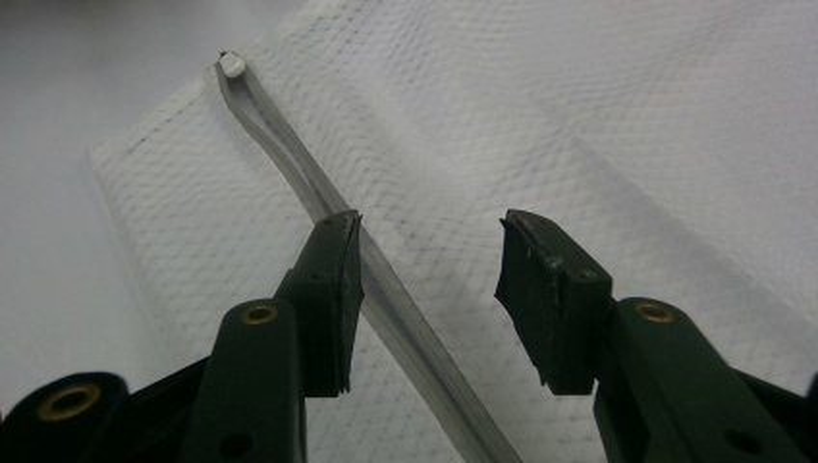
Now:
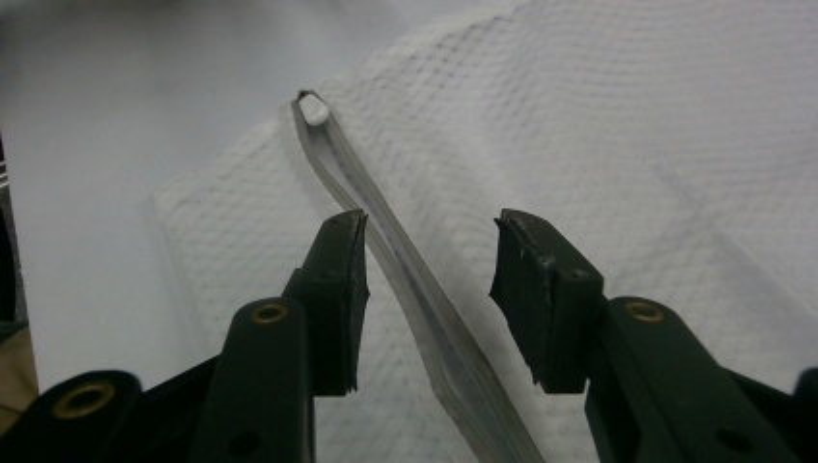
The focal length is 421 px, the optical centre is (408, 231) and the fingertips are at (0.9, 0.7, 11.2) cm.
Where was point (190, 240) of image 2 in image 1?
[126, 188]
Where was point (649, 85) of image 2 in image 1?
[524, 29]
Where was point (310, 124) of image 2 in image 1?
[229, 77]
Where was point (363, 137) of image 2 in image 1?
[278, 86]
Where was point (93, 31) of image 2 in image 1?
[24, 13]
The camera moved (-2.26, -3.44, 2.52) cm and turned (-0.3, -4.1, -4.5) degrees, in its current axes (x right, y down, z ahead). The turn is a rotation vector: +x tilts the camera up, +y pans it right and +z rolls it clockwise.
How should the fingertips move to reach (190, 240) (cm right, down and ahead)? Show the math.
In image 1: (126, 188)
Lens distortion: small
Corrected for the turn = (126, 188) rotated by (0.3, 4.1, 4.5) degrees = (172, 168)
Parallax in y = 168 - 240 = -72 px
Pixels from centre = 168 - 231 = -63 px
Depth = (focal length * move down - pixels from centre * move ahead) / parallax = (421 * (-3.44) - (-63) * 2.52) / (-72) = (-1448.24 - (-158.76)) / (-72) = -1289.48 / (-72) = 17.9 cm
Right of the camera = (x - centre x) * depth / focal length = (190 - 408) * 17.9 / 421 = -9.3 cm
Down from the camera = (y - centre y) * depth / focal length = (240 - 231) * 17.9 / 421 = 0.4 cm
Offset = (right, down, depth) - fingertips = (-9.3, 0.4, 17.9) - (0.9, 0.7, 11.2) = (-10.2, -0.3, 6.7) cm
Between the fingers? no
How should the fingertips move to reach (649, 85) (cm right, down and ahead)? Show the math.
In image 1: (524, 29)
Lens distortion: small
Corrected for the turn = (524, 29) rotated by (0.3, 4.1, 4.5) degrees = (574, 33)
Parallax in x = 574 - 649 = -75 px
Pixels from centre = 574 - 408 = 166 px
Depth = (focal length * move right - pixels from centre * move ahead) / parallax = (421 * (-2.26) - 166 * 2.52) / (-75) = (-951.46 - 418.32) / (-75) = -1369.78 / (-75) = 18.3 cm
Right of the camera = (x - centre x) * depth / focal length = (649 - 408) * 18.3 / 421 = 10.5 cm
Down from the camera = (y - centre y) * depth / focal length = (85 - 231) * 18.3 / 421 = -6.3 cm
Offset = (right, down, depth) - fingertips = (10.5, -6.3, 18.3) - (0.9, 0.7, 11.2) = (9.6, -7.0, 7.1) cm
Between the fingers? no
